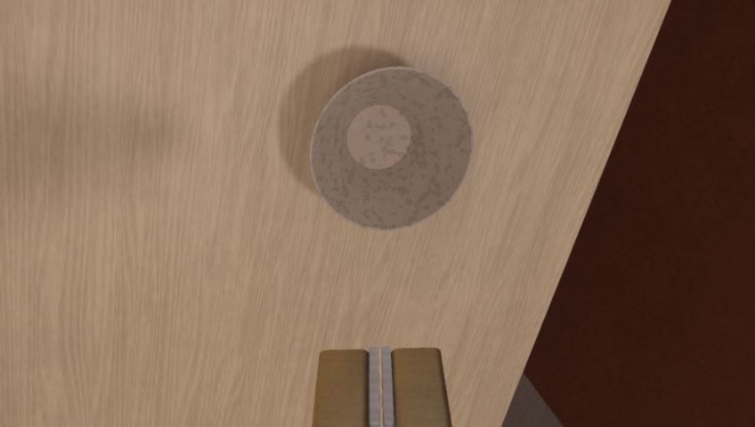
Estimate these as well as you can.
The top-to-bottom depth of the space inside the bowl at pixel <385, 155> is 33 mm.
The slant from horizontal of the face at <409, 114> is 53°.
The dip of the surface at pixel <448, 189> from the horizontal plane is 53°.
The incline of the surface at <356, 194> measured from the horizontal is 54°.
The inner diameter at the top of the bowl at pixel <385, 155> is 88 mm.
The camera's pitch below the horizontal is 63°.
